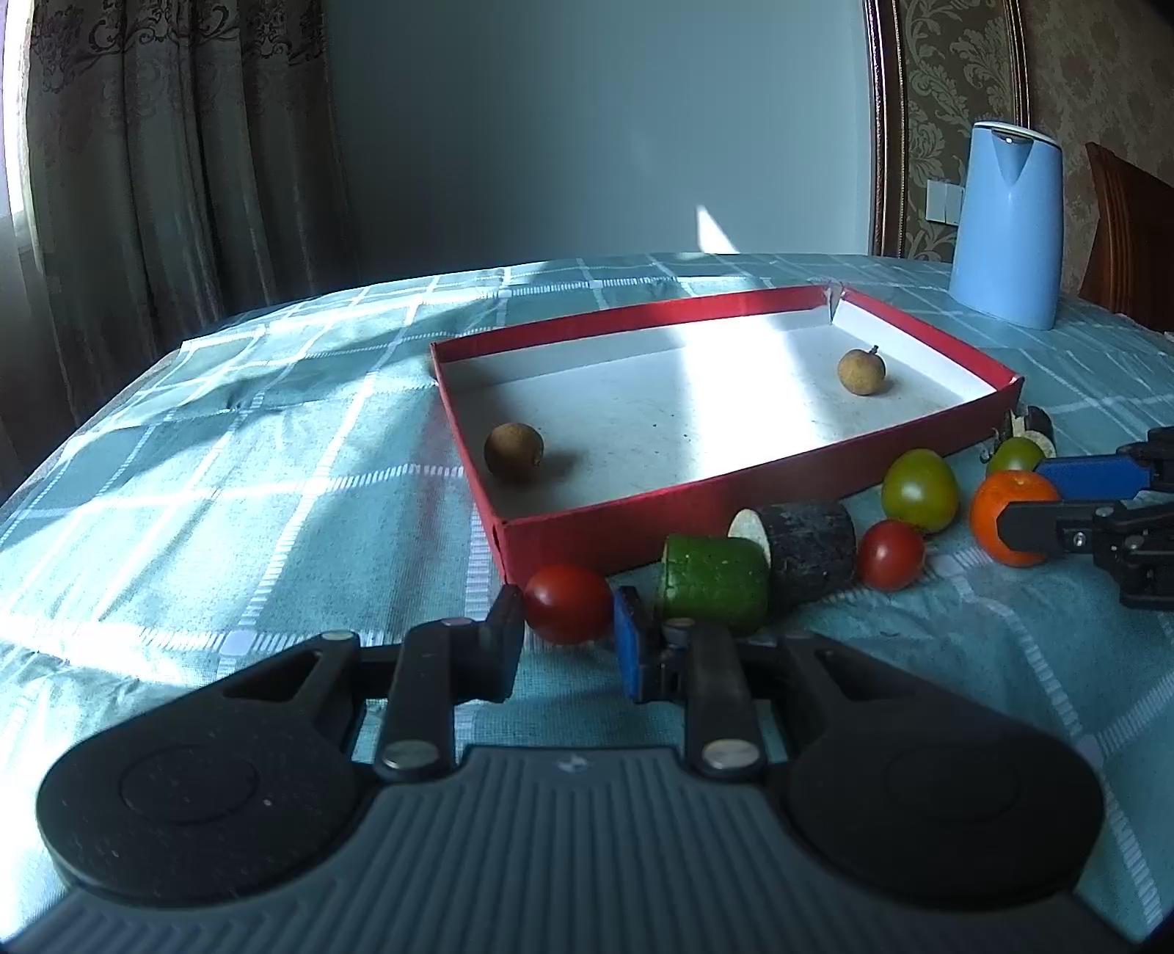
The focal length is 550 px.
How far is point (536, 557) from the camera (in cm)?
17.4
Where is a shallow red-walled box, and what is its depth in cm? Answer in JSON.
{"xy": [674, 415], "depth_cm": 28.8}
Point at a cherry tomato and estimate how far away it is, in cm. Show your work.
Pixel: (569, 601)
Edges: (568, 565), (568, 644)
Size in pixels = 644 - 565 = 79 px
True size ≈ 2.3 cm
Depth = focal length * true size / size in pixels = 550 * 2.3 / 79 = 16.0 cm
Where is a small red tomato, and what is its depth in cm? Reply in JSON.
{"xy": [890, 558], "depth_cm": 16.3}
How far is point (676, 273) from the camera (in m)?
0.583
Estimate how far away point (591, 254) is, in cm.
118.8
